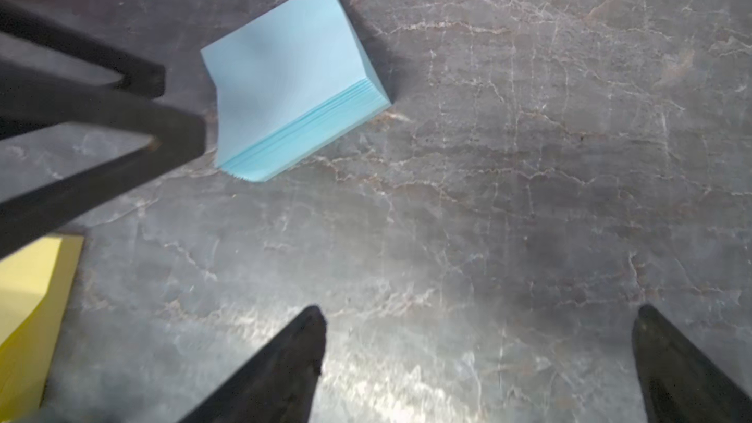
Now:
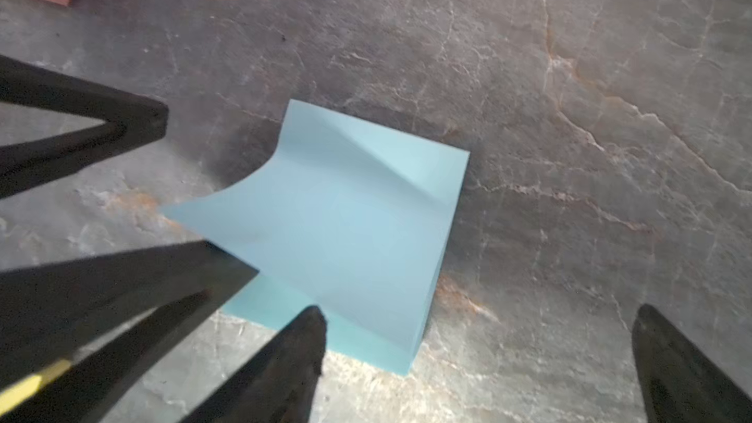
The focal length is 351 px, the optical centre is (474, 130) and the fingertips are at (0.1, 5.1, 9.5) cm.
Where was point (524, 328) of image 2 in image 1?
[429, 120]
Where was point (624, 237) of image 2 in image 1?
[491, 40]
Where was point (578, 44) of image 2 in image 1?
out of view
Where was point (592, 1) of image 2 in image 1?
out of view
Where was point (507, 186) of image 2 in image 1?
[401, 27]
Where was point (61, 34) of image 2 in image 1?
[54, 8]
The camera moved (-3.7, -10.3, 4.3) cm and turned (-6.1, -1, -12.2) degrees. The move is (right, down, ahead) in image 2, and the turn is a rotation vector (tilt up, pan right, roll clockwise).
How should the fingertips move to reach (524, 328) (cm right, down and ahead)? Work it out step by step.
Same point in image 1: (429, 120)
Lens distortion: small
Corrected for the turn = (429, 120) rotated by (6.1, 1, 12.2) degrees = (442, 74)
Shift in y = 74 - 328 = -254 px
Pixels from centre = 74 - 130 = -56 px
Depth = (focal length * move down - pixels from centre * move ahead) / shift = (351 * (-10.3) - (-56) * 4.3) / (-254) = (-3615.3 - (-240.8)) / (-254) = -3374.5 / (-254) = 13.3 cm
Right of the camera ~ 1.9 cm
Down from the camera ~ 7.0 cm
Offset = (right, down, depth) - fingertips = (1.9, 7.0, 13.3) - (0.1, 5.1, 9.5) = (1.8, 1.9, 3.8) cm
Would closing now pinch that exact spot? no
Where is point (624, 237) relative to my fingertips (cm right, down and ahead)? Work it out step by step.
Same point in image 1: (491, 40)
Lens distortion: small
Corrected for the turn = (491, 40) rotated by (6.1, 1, 12.2) degrees = (521, 6)
Shift in y = 6 - 237 = -231 px
Pixels from centre = 6 - 130 = -124 px
Depth = (focal length * move down - pixels from centre * move ahead) / shift = (351 * (-10.3) - (-124) * 4.3) / (-231) = (-3615.3 - (-533.2)) / (-231) = -3082.1 / (-231) = 13.3 cm
Right of the camera ~ 5.7 cm
Down from the camera ~ 3.8 cm
Offset = (right, down, depth) - fingertips = (5.7, 3.8, 13.3) - (0.1, 5.1, 9.5) = (5.6, -1.3, 3.8) cm
Would closing now pinch that exact spot? no
